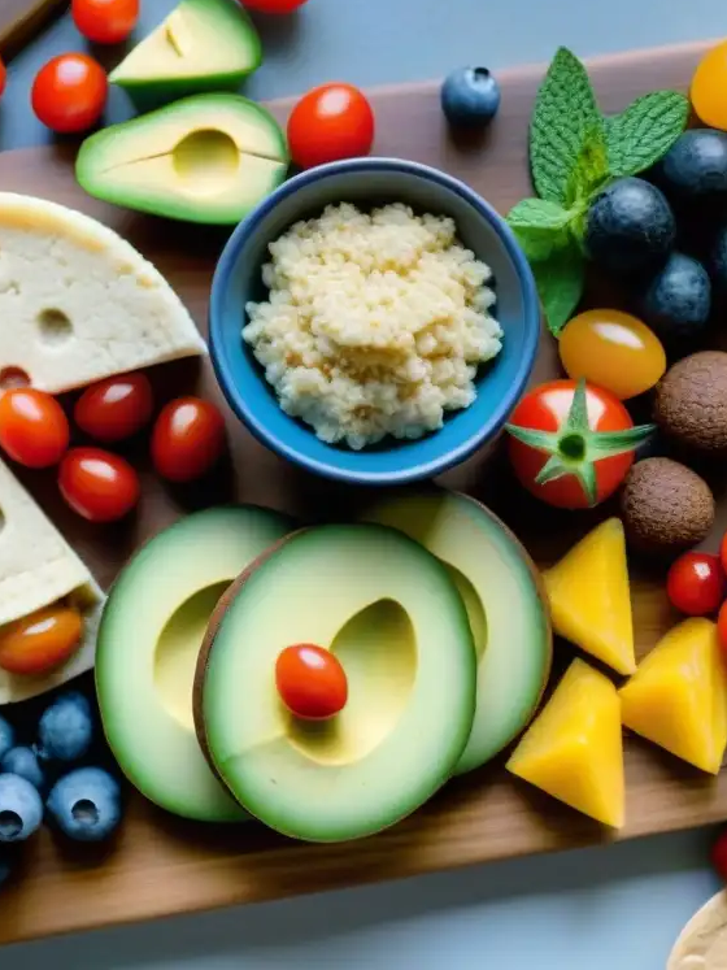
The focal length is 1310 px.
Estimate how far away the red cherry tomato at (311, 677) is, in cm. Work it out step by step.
Edges: (311, 643), (311, 721)
Physical size ≈ 2.2 cm
Size in the image = 721 - 643 = 78 px
Depth = focal length × physical size / size in the image = 1310 × 2.2 / 78 = 36.9 cm
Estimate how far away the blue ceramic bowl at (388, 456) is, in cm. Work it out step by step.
Edges: (208, 320), (542, 320)
Physical size ≈ 9.7 cm
Size in the image = 542 - 208 = 334 px
Depth = focal length × physical size / size in the image = 1310 × 9.7 / 334 = 38.0 cm
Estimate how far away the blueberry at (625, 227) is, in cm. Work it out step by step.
Edges: (630, 177), (630, 277)
Physical size ≈ 3.0 cm
Size in the image = 277 - 177 = 100 px
Depth = focal length × physical size / size in the image = 1310 × 3.0 / 100 = 39.3 cm
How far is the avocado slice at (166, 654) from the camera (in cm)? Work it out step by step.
Edges: (217, 507), (171, 814)
Physical size ≈ 9.4 cm
Size in the image = √((217 - 171)² + (814 - 507)²) = 310 px
Depth = focal length × physical size / size in the image = 1310 × 9.4 / 310 = 39.7 cm
